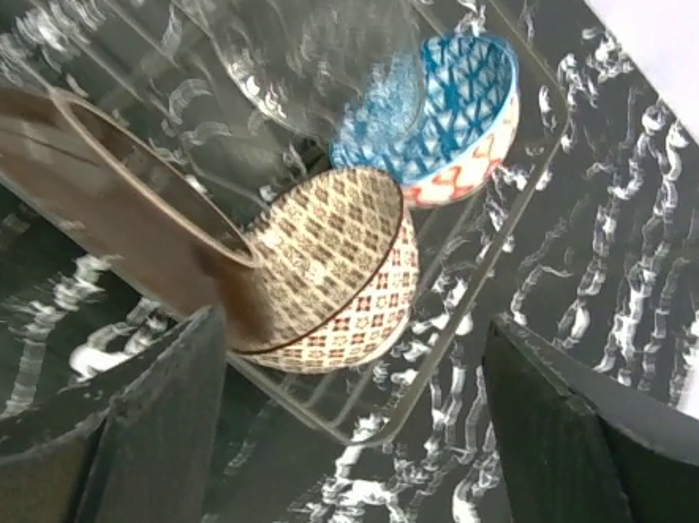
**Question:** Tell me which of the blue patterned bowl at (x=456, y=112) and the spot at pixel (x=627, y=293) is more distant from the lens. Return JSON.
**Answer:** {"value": "spot at pixel (x=627, y=293)"}

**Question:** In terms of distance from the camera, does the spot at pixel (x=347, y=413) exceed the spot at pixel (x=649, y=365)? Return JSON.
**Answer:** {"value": false}

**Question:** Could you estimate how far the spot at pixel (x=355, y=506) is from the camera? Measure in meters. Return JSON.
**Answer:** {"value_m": 0.386}

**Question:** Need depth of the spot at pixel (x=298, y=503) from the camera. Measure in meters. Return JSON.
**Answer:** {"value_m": 0.367}

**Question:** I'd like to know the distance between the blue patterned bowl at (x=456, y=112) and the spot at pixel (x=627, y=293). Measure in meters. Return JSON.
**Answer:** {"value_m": 0.281}

